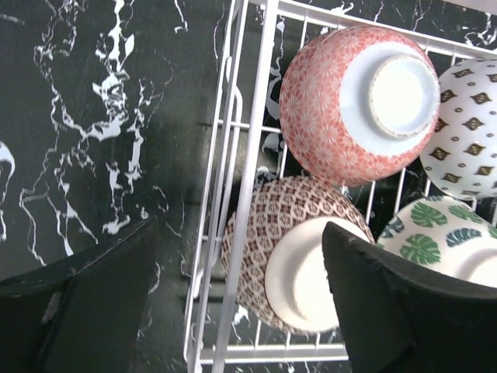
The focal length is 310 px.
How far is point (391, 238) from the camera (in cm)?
24.5
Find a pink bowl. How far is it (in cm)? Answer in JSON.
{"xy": [359, 97], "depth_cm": 17.3}
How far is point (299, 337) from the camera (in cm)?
29.6
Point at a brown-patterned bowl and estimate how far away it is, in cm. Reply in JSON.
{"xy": [283, 283], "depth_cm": 17.8}
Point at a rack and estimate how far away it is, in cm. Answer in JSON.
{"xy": [331, 353], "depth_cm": 30.2}
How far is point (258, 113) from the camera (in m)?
0.140
